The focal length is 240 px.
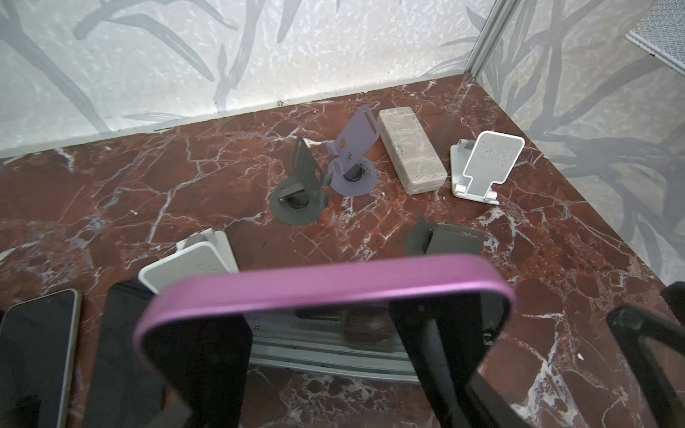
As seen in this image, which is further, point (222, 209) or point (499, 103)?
point (499, 103)

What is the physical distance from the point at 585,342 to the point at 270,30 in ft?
2.077

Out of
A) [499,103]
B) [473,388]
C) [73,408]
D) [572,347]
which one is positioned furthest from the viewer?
[499,103]

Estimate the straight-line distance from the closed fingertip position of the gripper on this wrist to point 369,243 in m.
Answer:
0.261

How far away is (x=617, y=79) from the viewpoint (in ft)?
1.281

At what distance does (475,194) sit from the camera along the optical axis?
390 millimetres

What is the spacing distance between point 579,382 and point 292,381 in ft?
1.121

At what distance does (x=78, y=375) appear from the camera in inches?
10.13

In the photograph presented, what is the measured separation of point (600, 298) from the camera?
0.338 m

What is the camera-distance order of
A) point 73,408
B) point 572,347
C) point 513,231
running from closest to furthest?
point 73,408 < point 572,347 < point 513,231

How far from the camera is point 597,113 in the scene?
0.424 metres

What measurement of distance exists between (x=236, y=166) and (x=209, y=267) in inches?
7.92

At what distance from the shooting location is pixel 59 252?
31.4 cm

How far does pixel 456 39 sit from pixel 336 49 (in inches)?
11.39

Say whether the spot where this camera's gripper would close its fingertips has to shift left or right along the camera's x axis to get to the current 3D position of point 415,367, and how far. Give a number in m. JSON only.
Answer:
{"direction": "right", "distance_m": 0.025}

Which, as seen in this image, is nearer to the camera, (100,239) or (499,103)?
(100,239)

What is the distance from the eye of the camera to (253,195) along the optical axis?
37.6 centimetres

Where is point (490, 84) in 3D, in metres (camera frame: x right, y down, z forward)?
(0.374, -0.301, 0.599)

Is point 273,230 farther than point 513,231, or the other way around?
point 513,231

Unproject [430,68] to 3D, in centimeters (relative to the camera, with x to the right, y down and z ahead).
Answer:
(21.8, -32.8, 58.3)

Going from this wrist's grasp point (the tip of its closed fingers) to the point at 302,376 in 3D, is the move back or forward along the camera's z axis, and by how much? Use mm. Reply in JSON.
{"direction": "forward", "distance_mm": 170}

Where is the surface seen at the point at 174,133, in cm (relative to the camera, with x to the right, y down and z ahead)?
(-29.4, -13.0, 42.3)

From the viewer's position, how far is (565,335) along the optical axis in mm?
311

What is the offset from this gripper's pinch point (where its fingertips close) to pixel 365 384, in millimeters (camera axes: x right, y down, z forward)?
(28, 130, 173)

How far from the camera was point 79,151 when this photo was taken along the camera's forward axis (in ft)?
1.283

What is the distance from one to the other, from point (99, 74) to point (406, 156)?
1.630ft

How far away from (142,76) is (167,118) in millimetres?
75
